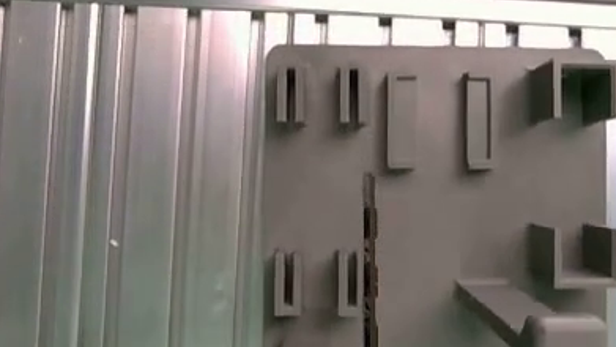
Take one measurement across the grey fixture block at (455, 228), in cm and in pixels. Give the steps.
Physical span ~ 20.0 cm
Edges: (263, 227), (611, 230)
Span in the image = sqrt((611 - 263)**2 + (230 - 227)**2) = 348 px
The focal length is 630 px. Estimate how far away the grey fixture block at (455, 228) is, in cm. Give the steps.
Depth = focal length * physical span / span in the image = 630 * 20.0 / 348 = 36.2 cm
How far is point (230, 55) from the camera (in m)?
0.38
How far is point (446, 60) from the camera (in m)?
0.38
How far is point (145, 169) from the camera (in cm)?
38.1
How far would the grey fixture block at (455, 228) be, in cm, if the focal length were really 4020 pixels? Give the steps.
Depth = focal length * physical span / span in the image = 4020 * 20.0 / 348 = 231.0 cm
